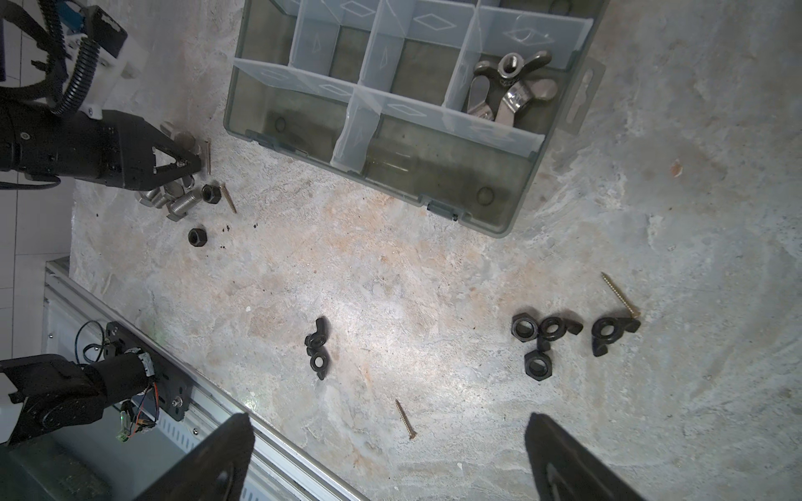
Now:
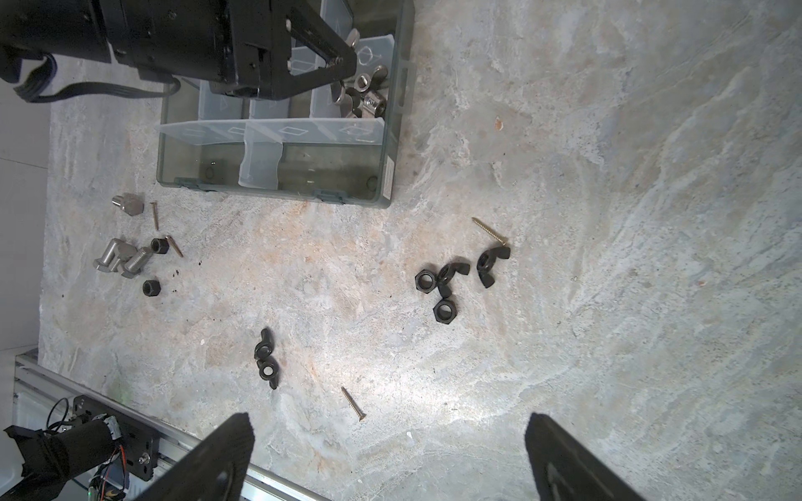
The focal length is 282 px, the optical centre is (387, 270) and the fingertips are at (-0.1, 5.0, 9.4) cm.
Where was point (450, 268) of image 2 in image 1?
[562, 326]
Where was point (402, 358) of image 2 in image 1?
[471, 393]
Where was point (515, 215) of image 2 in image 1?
[658, 286]
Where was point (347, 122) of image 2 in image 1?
[491, 127]
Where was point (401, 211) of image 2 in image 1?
[512, 238]
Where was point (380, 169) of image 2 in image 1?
[518, 194]
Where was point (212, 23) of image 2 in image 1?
out of view
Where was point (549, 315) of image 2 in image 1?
[661, 405]
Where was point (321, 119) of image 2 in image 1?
[456, 113]
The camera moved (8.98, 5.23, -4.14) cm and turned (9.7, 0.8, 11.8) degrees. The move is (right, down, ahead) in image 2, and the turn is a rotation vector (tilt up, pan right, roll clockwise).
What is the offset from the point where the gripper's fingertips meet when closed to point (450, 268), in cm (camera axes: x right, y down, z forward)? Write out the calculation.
Match in image 1: (562, 326)
Lens distortion: small
Without the rotation = (562, 326) rotated by (-9.7, -0.8, -11.8) degrees = (576, 338)
Parallax in x = 576 − 450 = 126 px
Pixels from centre = 576 − 387 = 189 px
Depth = (focal length × move right − pixels from centre × move ahead) / parallax = (282 × 8.98 − 189 × (-4.14)) / 126 = (2532.36 − (-782.46)) / 126 = 3314.82 / 126 = 26.3 cm
Right of the camera = (x − centre x) × depth / focal length = (450 − 387) × 26.3 / 282 = 5.9 cm
Down from the camera = (y − centre y) × depth / focal length = (268 − 270) × 26.3 / 282 = -0.2 cm
From the fingertips = (right, down, depth) − fingertips = (5.9, -0.2, 26.3) − (-0.1, 5.0, 9.4) = (6.0, -5.2, 16.9) cm
Between the fingers? no
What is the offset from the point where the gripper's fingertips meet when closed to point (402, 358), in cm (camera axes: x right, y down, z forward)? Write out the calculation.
Match in image 1: (471, 393)
Lens distortion: small
Without the rotation = (471, 393) rotated by (-9.7, -0.8, -11.8) degrees = (504, 432)
Parallax in x = 504 − 402 = 102 px
Pixels from centre = 504 − 387 = 117 px
Depth = (focal length × move right − pixels from centre × move ahead) / parallax = (282 × 8.98 − 117 × (-4.14)) / 102 = (2532.36 − (-484.38)) / 102 = 3016.74 / 102 = 29.6 cm
Right of the camera ≈ 1.6 cm
Down from the camera ≈ 8.6 cm
From the fingertips = (right, down, depth) − fingertips = (1.6, 8.6, 29.6) − (-0.1, 5.0, 9.4) = (1.7, 3.6, 20.2) cm
Between the fingers? no
